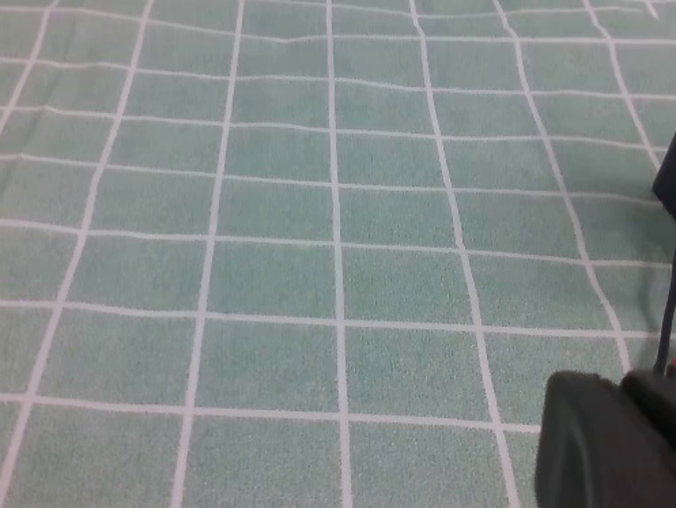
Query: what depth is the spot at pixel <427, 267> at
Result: About 31.0 centimetres from the camera.
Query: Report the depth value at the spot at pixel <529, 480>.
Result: Somewhere near 24.8 centimetres.
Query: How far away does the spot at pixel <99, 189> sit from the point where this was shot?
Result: Roughly 32.9 centimetres from the viewpoint.
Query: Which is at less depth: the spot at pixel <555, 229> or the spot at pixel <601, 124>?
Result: That would be the spot at pixel <555, 229>.
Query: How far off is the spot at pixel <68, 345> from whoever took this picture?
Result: Looks like 27.1 centimetres.
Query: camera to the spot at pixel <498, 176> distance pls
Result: Maybe 35.4 centimetres.
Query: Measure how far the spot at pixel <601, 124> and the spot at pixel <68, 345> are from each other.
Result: The distance is about 25.6 centimetres.
